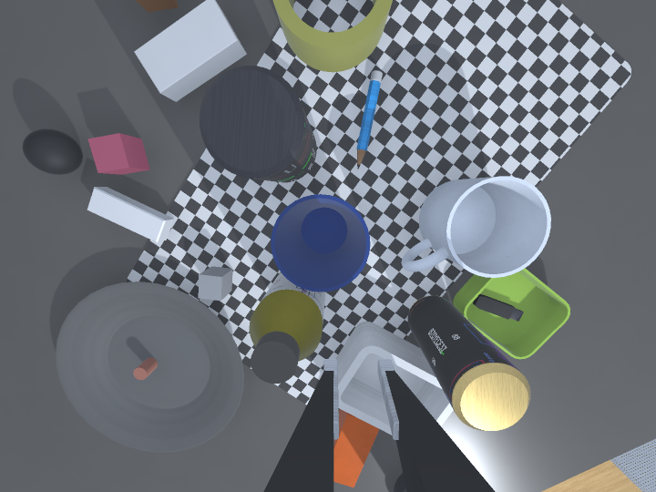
Tell me how far into the scene the block located at x=215, y=283 sits, measured from the camera.
[a] 452 millimeters
[b] 292 millimeters
b
Tell me how far into the scene the pencil located at x=368, y=115 sits, measured from the camera.
[a] 554 millimeters
[b] 277 millimeters
b
Tell me how far into the scene the mug located at x=482, y=226 sits, measured from the camera.
[a] 301 millimeters
[b] 176 millimeters
a
